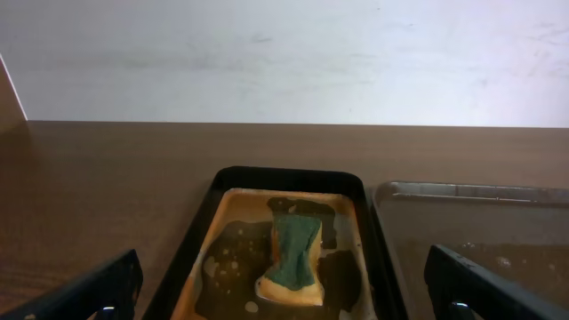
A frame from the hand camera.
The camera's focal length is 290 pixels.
<question>In three-dimensional space, how far apart are the black pan at (289, 182) and the point at (170, 73) (cm)? Digits only.</question>
<answer>35.9</answer>
<question>What is the Euclidean distance between the point at (356, 64) and the point at (276, 180) (cm)? Digits only.</question>
<answer>31.3</answer>
<question>Give me the direct distance from the point at (64, 165) to the point at (367, 20). Give it in cm. Digits only.</question>
<answer>57.7</answer>
<question>Which is nearest the camera out of the point at (543, 101) and the black pan at (289, 182)?</question>
<answer>black pan at (289, 182)</answer>
<question>From the camera, how far is the point at (64, 165) (cm)? Digits only.</question>
<answer>46.0</answer>
